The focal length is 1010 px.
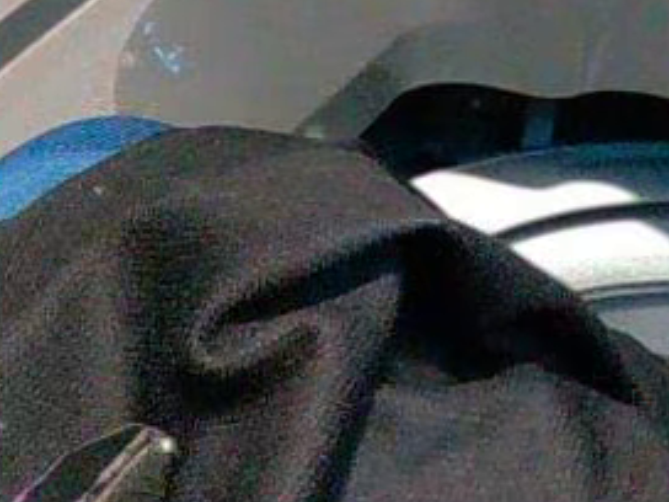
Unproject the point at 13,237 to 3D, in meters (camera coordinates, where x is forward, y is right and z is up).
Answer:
(0.141, -0.044, 0.002)

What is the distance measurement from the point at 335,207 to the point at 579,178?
0.277 m

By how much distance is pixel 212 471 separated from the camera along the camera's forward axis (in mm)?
112

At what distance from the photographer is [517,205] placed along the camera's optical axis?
383 mm

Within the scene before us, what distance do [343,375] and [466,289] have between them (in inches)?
0.90

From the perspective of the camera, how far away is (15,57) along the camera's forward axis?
0.844 feet

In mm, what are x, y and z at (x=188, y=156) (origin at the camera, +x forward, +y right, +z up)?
(156, -22, 14)

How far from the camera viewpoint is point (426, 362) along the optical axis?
128mm

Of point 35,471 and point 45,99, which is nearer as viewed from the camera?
point 35,471

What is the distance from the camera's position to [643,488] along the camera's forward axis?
10.8 cm

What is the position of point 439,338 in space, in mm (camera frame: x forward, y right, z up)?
(131, 14, -11)

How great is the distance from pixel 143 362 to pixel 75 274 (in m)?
0.018

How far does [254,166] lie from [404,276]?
34mm

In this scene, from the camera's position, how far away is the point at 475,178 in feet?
1.265

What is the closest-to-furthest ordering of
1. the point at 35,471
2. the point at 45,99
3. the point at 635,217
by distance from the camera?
the point at 35,471 → the point at 45,99 → the point at 635,217

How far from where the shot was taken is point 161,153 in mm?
157

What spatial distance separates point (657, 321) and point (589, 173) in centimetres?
6.4

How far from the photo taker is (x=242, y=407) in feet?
0.382

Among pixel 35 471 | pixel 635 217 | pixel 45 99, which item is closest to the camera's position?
pixel 35 471

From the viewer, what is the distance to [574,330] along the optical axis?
0.133 m

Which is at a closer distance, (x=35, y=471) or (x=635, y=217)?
(x=35, y=471)

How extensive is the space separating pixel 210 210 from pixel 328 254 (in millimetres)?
19

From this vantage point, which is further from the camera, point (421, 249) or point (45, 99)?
point (45, 99)
